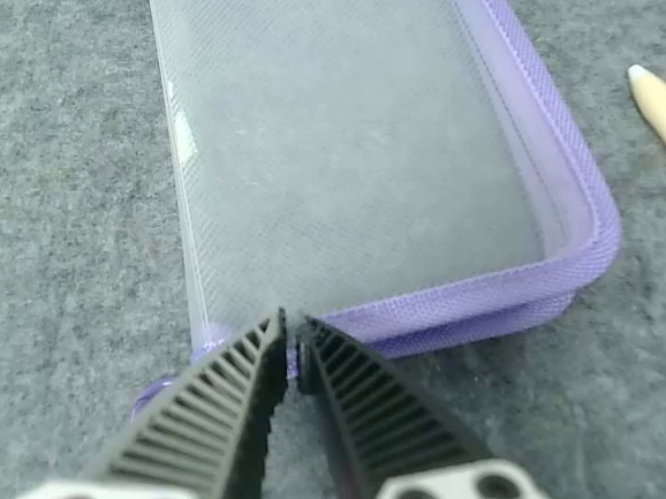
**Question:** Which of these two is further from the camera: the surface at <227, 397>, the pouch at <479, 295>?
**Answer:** That's the pouch at <479, 295>.

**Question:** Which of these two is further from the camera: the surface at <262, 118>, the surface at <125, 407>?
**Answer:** That's the surface at <262, 118>.

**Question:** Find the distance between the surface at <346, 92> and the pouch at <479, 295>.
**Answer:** ~95mm

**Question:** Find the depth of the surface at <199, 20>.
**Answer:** I'd say 209mm.

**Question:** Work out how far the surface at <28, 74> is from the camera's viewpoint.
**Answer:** Around 203mm.

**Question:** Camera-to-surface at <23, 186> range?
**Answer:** Estimated at 184mm.

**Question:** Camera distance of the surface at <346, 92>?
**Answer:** Depth: 192mm.

